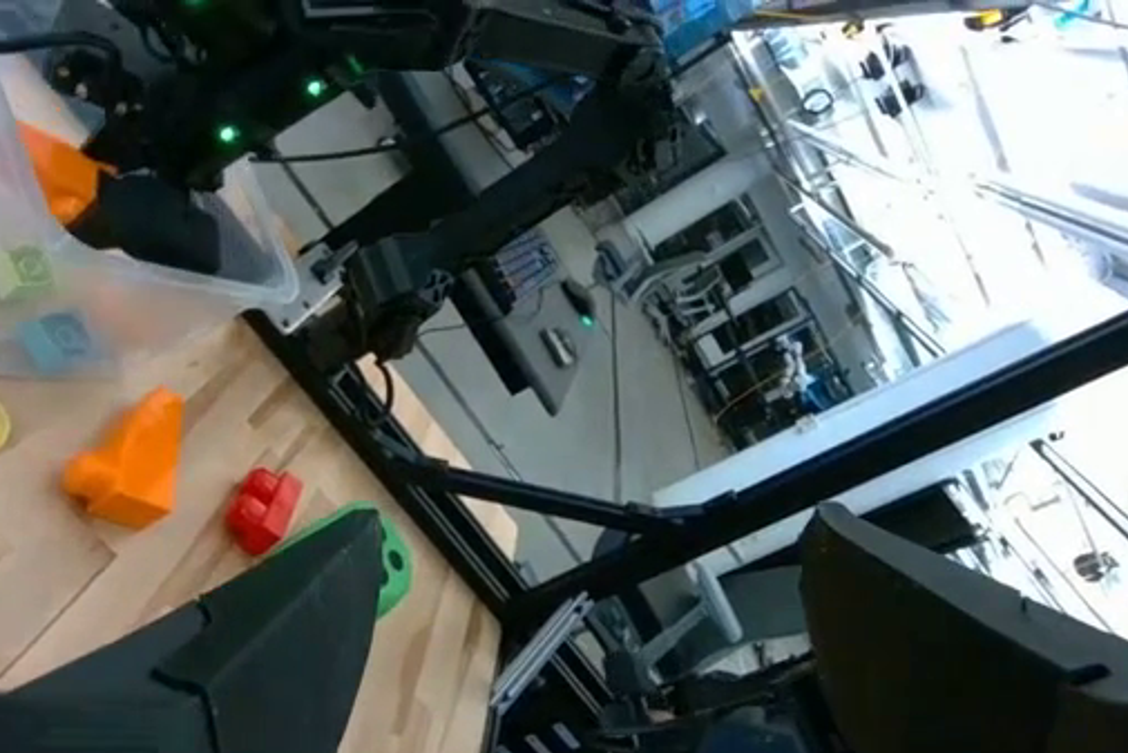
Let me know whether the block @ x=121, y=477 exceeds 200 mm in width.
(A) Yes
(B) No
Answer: B
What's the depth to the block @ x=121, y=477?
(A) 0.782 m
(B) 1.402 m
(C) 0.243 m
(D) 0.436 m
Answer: D
